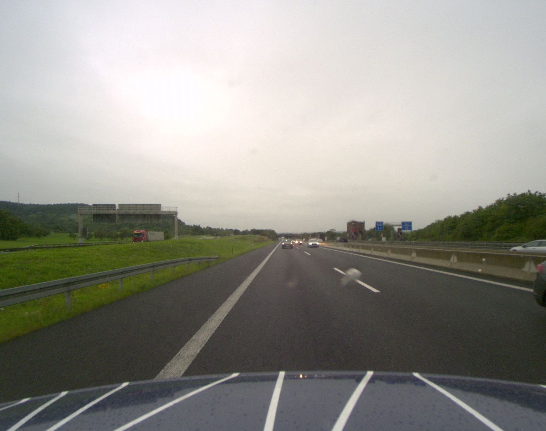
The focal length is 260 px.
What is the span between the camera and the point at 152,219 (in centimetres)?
5814

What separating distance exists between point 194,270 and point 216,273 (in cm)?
216

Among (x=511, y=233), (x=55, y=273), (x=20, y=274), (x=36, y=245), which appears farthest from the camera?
(x=511, y=233)

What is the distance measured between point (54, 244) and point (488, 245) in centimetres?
6666

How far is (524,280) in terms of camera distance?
14.4ft

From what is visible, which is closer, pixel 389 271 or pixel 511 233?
pixel 389 271

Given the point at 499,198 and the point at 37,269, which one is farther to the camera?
the point at 499,198

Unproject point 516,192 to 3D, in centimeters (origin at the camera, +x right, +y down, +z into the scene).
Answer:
(5772, -529, 6049)

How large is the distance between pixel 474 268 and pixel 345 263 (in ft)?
24.0

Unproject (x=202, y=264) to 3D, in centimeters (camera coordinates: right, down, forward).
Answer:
(-458, 330, 1697)

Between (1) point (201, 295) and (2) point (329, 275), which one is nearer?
(1) point (201, 295)

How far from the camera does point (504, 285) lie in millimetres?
4897

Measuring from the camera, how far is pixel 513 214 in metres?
58.2

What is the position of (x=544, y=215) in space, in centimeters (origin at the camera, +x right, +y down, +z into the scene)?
(5498, 14, 5092)

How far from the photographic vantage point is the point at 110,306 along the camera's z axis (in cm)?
691

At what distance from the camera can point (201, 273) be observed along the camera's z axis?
45.2 ft

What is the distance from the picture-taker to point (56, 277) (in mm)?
10237

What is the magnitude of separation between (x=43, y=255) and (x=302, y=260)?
1536cm

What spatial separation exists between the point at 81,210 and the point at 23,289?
57149 mm

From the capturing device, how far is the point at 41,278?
9943 millimetres

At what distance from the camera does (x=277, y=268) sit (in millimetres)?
14337

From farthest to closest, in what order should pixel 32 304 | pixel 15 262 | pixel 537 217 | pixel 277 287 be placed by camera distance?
pixel 537 217
pixel 15 262
pixel 277 287
pixel 32 304

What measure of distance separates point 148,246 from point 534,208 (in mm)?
75408
